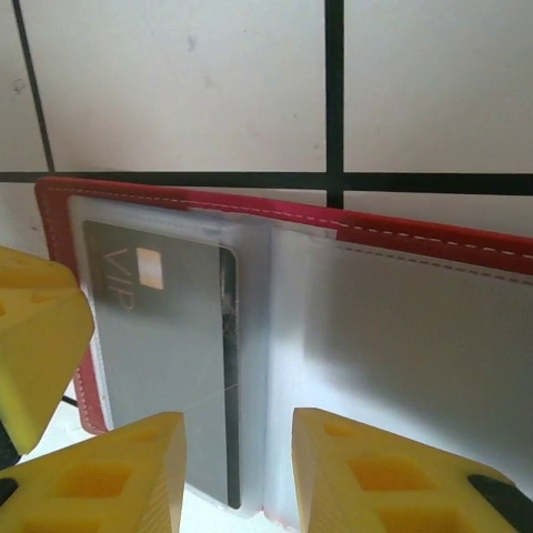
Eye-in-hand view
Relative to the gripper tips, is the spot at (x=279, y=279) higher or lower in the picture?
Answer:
higher
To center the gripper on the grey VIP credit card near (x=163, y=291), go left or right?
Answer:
left
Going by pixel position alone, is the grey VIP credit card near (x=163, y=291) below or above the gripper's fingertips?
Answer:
above
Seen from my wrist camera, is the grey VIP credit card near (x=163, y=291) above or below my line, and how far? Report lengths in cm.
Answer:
up: 1.4 cm
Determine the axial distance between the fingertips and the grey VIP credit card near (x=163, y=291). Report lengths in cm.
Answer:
3.7 cm
